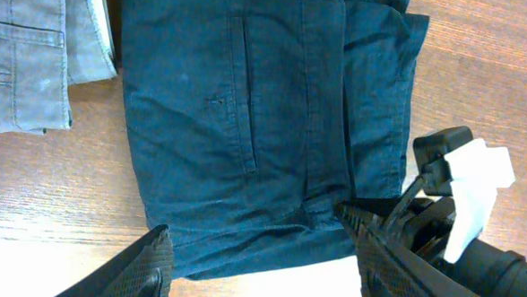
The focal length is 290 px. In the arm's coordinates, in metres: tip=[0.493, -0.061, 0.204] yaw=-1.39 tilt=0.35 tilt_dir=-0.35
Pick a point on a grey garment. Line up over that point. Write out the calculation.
Grey garment: at (42, 46)
Spot straight below the gripper: (231, 144)
Error right in the image ~ -0.144 m
Error up in the image ~ 0.081 m
Image right, in the arm's axes = (cos(yaw), sin(yaw)) = (cos(-1.39), sin(-1.39)) = (0.180, -0.984)
Image up, in the arm's axes = (-sin(yaw), cos(yaw)) = (0.984, 0.180)
Move = error right * image right + error up * image up = -0.144 * (0.180, -0.984) + 0.081 * (0.984, 0.180) = (0.054, 0.156) m
New position = tip + move = (0.493, -0.061) + (0.054, 0.156) = (0.547, 0.095) m
Length of the move = sqrt(0.054**2 + 0.156**2) = 0.165 m
Lined up already (within 0.02 m)? 0.165 >= 0.02, so no
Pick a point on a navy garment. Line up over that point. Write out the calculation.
Navy garment: at (269, 57)
Spot straight below the gripper: (231, 144)
Error right in the image ~ 0.037 m
Error up in the image ~ 0.079 m
Image right, in the arm's axes = (cos(yaw), sin(yaw)) = (cos(-1.39), sin(-1.39)) = (0.180, -0.984)
Image up, in the arm's axes = (-sin(yaw), cos(yaw)) = (0.984, 0.180)
Move = error right * image right + error up * image up = 0.037 * (0.180, -0.984) + 0.079 * (0.984, 0.180) = (0.084, -0.022) m
New position = tip + move = (0.493, -0.061) + (0.084, -0.022) = (0.577, -0.083) m
Length of the move = sqrt(0.084**2 + (-0.022)**2) = 0.087 m
Lined up already (within 0.02 m)? 0.087 >= 0.02, so no
